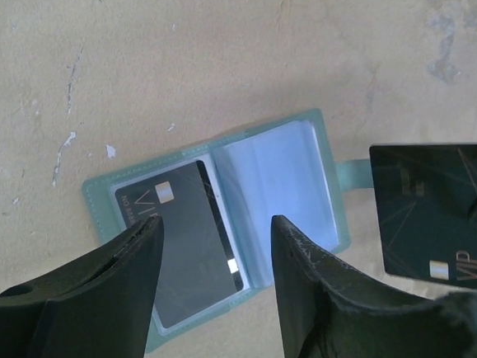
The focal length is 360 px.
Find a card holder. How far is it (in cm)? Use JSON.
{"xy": [271, 173], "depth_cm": 22.1}
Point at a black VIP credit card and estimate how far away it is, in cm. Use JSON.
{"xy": [431, 179], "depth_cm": 16.0}
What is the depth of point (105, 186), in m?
0.19
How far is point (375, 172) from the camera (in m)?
0.18
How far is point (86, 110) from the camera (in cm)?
19.2
